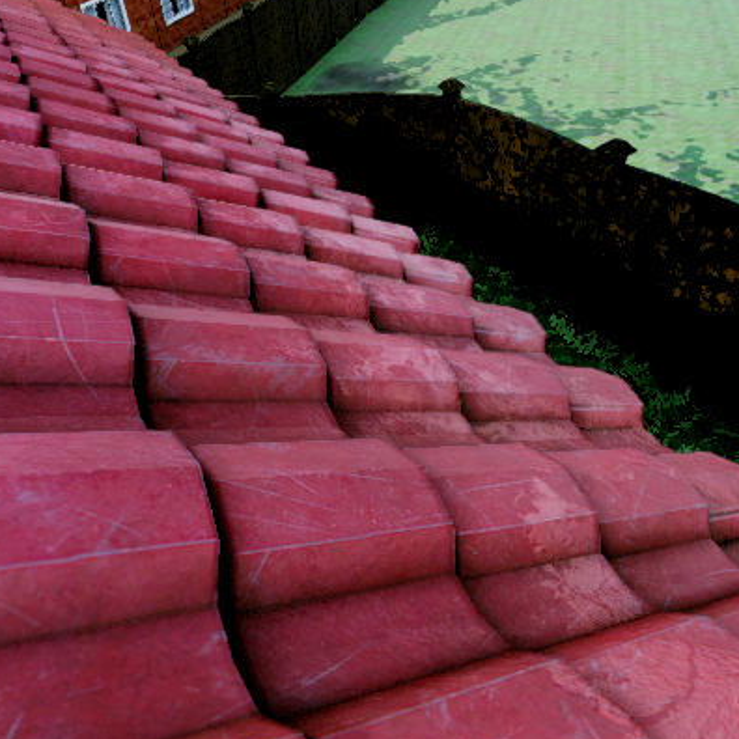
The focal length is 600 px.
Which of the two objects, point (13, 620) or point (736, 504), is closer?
point (13, 620)

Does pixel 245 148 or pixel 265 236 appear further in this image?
pixel 245 148

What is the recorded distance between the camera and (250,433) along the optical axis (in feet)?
4.17

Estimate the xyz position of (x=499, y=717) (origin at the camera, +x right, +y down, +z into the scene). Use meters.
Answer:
(0.17, 0.47, 0.78)

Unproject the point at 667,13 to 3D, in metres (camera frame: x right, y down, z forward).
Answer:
(9.39, -11.29, 21.53)

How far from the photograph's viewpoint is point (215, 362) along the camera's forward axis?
1.33m

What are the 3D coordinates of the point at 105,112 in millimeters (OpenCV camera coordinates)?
(-1460, -1389, 3260)

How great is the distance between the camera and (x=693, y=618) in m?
1.22

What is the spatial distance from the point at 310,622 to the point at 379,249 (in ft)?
7.28

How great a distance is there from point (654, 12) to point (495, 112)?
55.0 feet

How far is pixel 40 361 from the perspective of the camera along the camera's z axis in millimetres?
1085

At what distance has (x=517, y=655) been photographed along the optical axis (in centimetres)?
96

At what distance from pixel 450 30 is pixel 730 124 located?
1152cm

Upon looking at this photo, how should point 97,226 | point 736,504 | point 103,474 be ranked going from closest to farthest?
1. point 103,474
2. point 97,226
3. point 736,504

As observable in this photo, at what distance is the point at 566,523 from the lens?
1.37m

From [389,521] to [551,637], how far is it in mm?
381

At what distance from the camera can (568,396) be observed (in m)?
2.16

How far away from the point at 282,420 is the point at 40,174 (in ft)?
4.21

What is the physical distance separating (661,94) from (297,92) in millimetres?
9730

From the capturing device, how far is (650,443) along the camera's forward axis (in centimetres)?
237

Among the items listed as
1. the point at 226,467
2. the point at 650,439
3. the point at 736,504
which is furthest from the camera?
the point at 650,439

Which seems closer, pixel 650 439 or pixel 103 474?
pixel 103 474

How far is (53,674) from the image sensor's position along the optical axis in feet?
2.11
